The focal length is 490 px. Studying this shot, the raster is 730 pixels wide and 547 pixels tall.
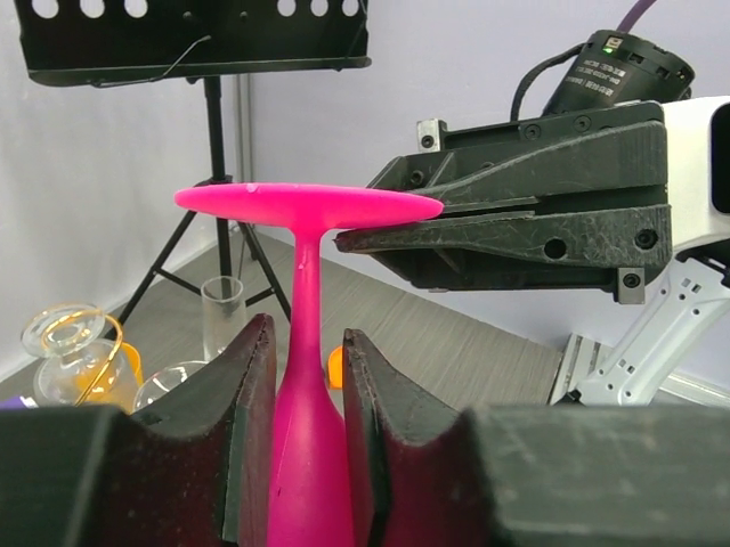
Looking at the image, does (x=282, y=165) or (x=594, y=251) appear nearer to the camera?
(x=594, y=251)

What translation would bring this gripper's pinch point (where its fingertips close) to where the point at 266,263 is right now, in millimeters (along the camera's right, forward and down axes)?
(-129, 567, -33)

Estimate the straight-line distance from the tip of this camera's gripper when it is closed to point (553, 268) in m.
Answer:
0.114

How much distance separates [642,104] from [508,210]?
6.5cm

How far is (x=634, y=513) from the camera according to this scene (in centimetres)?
3.2

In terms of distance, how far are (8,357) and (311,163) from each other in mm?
636

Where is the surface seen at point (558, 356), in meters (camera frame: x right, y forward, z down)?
(0.332, 0.880, 0.143)

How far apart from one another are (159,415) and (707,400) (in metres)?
0.954

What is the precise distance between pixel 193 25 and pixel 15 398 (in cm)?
52.7

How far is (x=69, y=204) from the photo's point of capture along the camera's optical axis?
0.727 metres

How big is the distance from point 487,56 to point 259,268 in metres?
0.558

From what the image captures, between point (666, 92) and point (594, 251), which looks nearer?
point (594, 251)

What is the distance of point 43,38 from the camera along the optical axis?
464 mm

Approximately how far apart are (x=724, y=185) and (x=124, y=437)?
22.5 cm

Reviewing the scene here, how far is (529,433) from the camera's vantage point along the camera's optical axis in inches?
1.37

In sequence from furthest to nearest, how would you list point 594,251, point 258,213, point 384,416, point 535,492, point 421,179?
point 421,179 → point 594,251 → point 258,213 → point 384,416 → point 535,492

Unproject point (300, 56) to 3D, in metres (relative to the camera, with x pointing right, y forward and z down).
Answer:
(-0.081, 0.608, -0.271)

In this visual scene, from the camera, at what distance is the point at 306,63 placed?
2.014 ft

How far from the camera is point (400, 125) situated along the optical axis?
87.2 cm

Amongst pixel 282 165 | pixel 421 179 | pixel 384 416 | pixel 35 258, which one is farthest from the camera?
pixel 282 165

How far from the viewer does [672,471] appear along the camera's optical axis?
34 millimetres

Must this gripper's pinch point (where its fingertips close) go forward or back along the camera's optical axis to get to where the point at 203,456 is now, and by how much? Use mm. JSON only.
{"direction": "back", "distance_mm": 106}

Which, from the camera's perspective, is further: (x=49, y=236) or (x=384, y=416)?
(x=49, y=236)

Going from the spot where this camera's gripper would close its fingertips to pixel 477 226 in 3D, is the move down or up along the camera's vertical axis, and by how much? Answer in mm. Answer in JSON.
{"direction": "up", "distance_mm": 35}

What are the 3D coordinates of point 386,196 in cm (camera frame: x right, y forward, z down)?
(0.6, 13.9, -2.2)

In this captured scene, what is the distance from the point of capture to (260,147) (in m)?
1.038

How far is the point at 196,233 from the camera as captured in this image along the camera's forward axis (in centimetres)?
101.2
